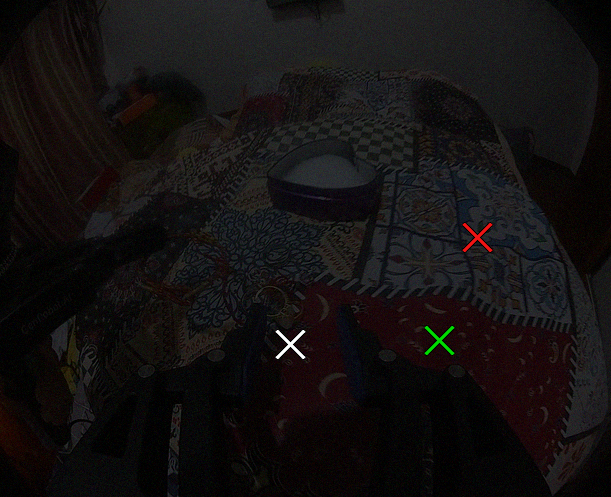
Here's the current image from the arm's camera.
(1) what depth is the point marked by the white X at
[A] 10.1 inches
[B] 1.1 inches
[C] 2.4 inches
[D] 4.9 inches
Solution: [D]
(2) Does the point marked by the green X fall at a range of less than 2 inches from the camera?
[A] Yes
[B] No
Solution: [B]
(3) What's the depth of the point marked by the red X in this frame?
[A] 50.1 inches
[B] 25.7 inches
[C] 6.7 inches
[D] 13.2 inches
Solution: [C]
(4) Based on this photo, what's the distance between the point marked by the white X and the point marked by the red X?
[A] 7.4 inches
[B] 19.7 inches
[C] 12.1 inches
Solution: [A]
